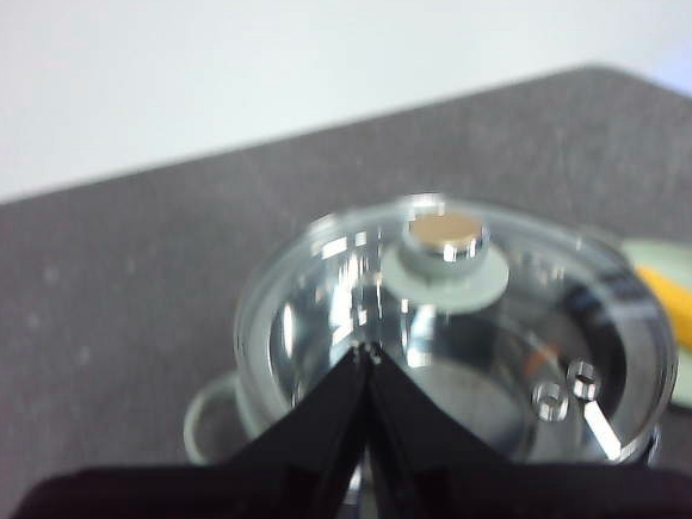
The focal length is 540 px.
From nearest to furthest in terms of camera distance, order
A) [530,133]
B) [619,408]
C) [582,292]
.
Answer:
[619,408] < [582,292] < [530,133]

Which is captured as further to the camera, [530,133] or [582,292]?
[530,133]

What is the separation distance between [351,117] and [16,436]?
2.014 ft

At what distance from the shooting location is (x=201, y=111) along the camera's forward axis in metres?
0.748

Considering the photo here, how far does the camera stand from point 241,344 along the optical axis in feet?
0.996

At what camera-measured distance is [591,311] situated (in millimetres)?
329

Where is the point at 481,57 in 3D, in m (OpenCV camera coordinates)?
(0.229, -0.342, 0.907)

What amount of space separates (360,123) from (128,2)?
1.144 feet

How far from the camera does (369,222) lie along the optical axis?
39.8cm

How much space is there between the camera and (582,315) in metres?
0.331

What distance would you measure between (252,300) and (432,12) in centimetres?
65.8

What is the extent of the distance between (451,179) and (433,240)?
42.9 centimetres

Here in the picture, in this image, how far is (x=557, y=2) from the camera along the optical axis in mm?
909

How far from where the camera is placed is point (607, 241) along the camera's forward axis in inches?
22.49

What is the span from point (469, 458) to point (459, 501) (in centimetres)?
2.8

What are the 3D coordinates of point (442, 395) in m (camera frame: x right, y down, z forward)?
(0.059, 0.084, 0.335)

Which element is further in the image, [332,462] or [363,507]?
[363,507]

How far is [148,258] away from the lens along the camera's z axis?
0.592 metres

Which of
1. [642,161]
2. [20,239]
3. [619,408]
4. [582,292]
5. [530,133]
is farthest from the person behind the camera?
[530,133]

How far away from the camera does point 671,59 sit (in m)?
1.084

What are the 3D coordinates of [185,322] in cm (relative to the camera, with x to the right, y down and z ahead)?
(-14.9, 5.9, 51.4)

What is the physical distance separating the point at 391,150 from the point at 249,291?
0.468m

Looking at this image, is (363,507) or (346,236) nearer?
(363,507)
